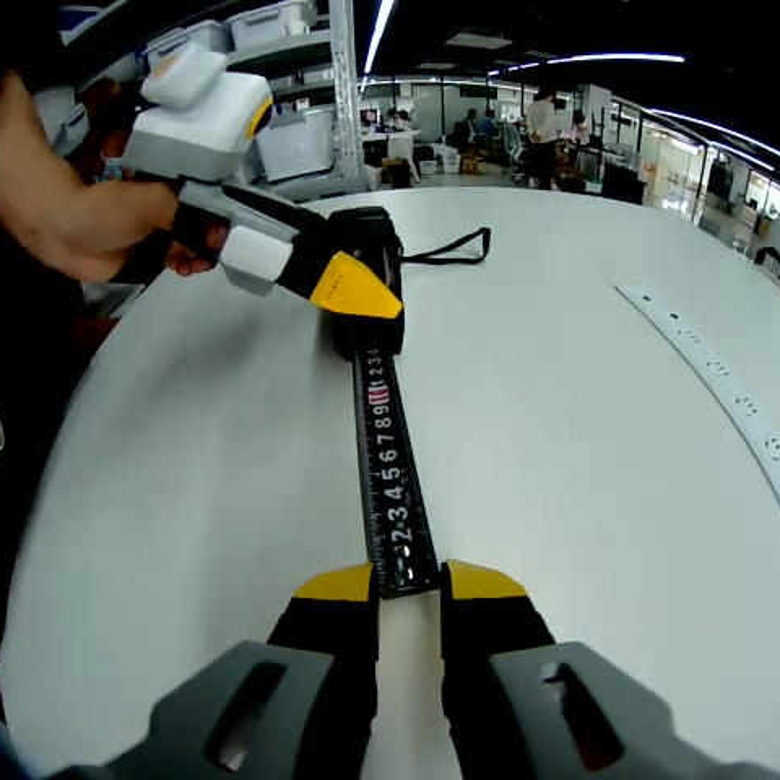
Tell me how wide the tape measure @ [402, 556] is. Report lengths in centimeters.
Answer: 2.3
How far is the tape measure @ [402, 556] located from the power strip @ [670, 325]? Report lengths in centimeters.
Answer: 29.7
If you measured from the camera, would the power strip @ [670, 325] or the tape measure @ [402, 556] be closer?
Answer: tape measure
